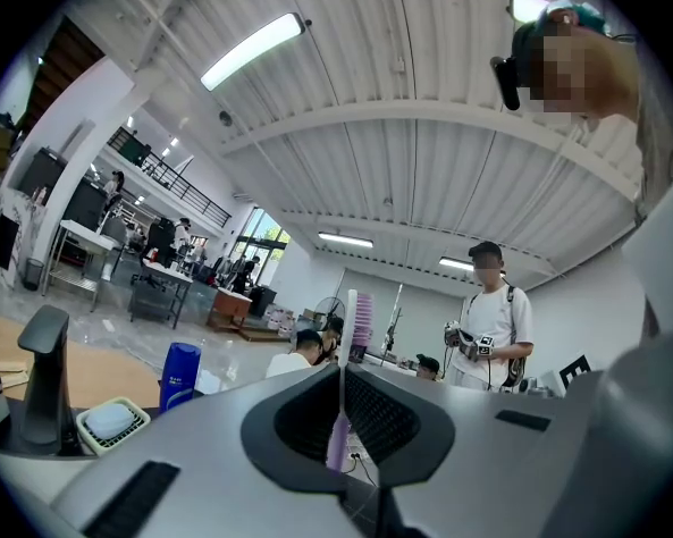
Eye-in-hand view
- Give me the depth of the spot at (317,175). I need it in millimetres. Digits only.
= 2400
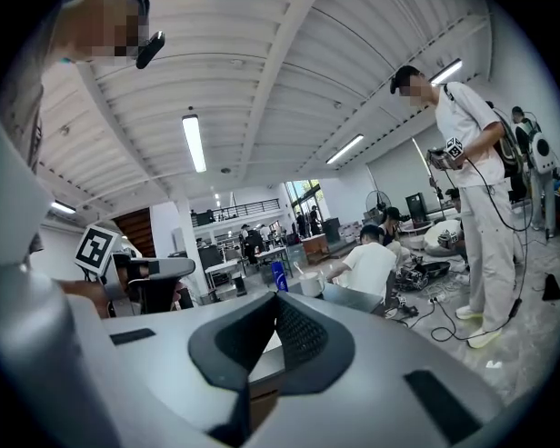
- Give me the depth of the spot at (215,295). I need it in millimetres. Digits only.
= 2614
